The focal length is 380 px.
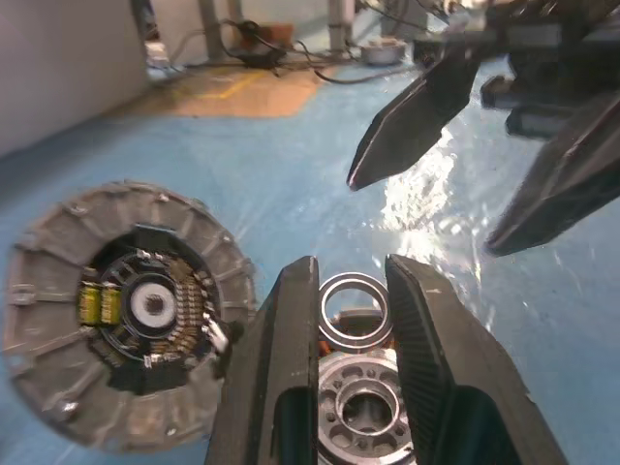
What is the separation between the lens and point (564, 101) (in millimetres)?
135

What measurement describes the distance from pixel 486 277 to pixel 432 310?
18.3 cm

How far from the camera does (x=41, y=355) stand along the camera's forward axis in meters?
0.10

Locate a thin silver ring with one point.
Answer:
(354, 310)

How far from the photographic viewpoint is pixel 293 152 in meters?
0.43

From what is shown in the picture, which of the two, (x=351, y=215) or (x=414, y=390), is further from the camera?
(x=351, y=215)

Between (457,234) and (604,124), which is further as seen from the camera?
(457,234)

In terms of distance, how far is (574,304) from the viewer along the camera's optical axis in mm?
210

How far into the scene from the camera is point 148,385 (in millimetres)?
123

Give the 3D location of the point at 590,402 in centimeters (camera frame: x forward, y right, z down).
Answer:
(16.3, 12.2, 7.1)

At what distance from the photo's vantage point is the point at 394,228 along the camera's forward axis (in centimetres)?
28.8

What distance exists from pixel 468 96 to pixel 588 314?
5.49 inches

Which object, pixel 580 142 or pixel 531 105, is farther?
pixel 531 105

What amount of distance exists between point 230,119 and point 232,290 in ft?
1.51

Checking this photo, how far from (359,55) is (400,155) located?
0.79m

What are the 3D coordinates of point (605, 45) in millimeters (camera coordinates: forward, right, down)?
(116, 92, -60)

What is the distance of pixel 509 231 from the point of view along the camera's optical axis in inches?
4.06

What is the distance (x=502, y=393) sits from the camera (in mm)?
59
